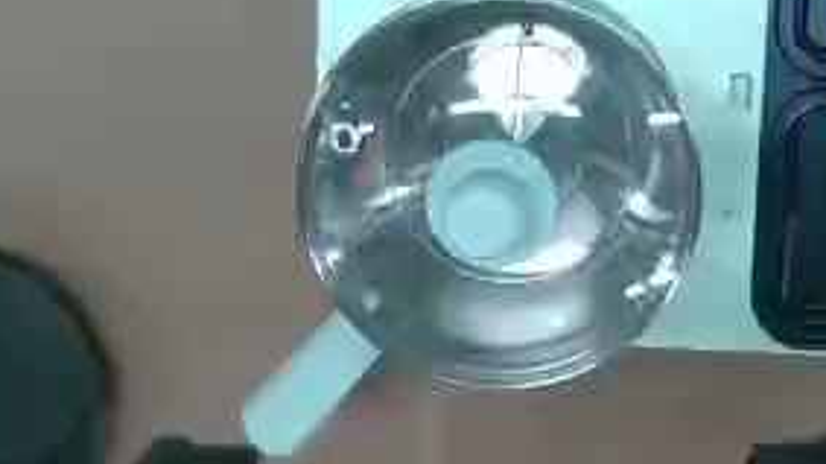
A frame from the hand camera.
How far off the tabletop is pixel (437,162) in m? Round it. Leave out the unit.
0.16

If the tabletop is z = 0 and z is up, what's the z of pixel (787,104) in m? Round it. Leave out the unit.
0.05

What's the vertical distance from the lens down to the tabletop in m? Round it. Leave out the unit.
0.57

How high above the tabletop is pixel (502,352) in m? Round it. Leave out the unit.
0.16

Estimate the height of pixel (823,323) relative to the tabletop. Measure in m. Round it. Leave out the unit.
0.05

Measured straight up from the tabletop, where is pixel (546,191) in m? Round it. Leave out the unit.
0.17

